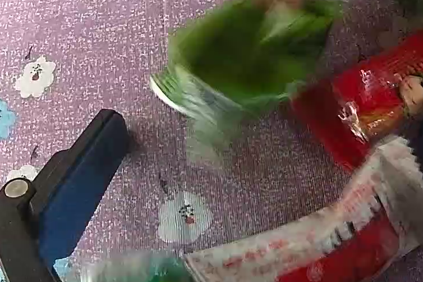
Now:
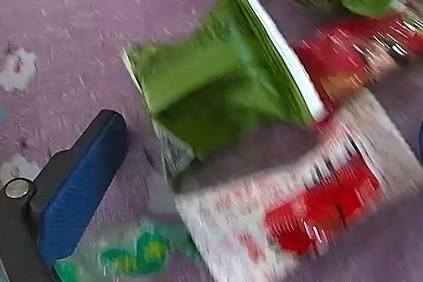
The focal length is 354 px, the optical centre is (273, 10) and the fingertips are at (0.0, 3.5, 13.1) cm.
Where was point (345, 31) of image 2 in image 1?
[381, 67]
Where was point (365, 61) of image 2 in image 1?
[400, 97]
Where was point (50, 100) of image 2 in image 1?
[66, 111]
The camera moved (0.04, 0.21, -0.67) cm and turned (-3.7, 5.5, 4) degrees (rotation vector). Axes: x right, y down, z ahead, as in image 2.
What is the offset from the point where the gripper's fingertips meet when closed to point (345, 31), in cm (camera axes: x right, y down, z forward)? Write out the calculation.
Same point in image 1: (381, 67)
Lens distortion: small
Corrected for the turn = (381, 67) rotated by (3.7, -5.5, -4) degrees = (347, 36)
Parallax in y = 36 - 31 = 5 px, too small to triangulate
Depth: about 11.7 cm
Right of the camera = (x - centre x) * depth / focal length = (345 - 273) * 11.7 / 354 = 2.4 cm
Down from the camera = (y - centre y) * depth / focal length = (31 - 10) * 11.7 / 354 = 0.7 cm
From the fingertips = (right, down, depth) - fingertips = (2.4, 0.7, 11.7) - (0.0, 3.5, 13.1) = (2.4, -2.8, -1.4) cm
Is that point where the fingertips would close? no
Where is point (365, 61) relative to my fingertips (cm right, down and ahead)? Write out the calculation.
Same point in image 1: (400, 97)
Lens distortion: too large to triangulate
Depth: about 11.1 cm
Right of the camera: about 3.0 cm
Down from the camera: about 1.7 cm
From the fingertips = (right, down, depth) - fingertips = (3.0, 1.7, 11.1) - (0.0, 3.5, 13.1) = (3.0, -1.8, -2.0) cm
Is that point where the fingertips would close? no
